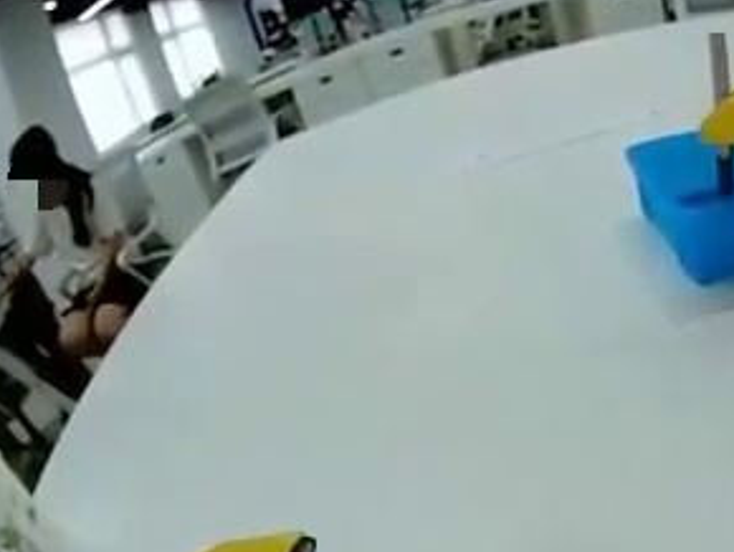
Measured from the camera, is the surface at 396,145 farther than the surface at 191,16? No.
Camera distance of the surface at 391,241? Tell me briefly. Relative to the camera, the surface at 391,241 sits at a depth of 48.9 centimetres.
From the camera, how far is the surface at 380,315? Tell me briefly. From the lens, the surface at 380,315 is about 39.5 centimetres away.
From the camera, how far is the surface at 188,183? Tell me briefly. From the lens, the surface at 188,183 is about 307.5 centimetres away.
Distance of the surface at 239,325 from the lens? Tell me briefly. Along the camera's viewing axis, the surface at 239,325 is 48.9 centimetres out.
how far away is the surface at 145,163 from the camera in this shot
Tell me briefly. The z-distance from the camera to the surface at 145,163 is 308.7 centimetres.
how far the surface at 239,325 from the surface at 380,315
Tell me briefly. The distance from the surface at 239,325 to the surface at 380,315 is 16.2 centimetres.
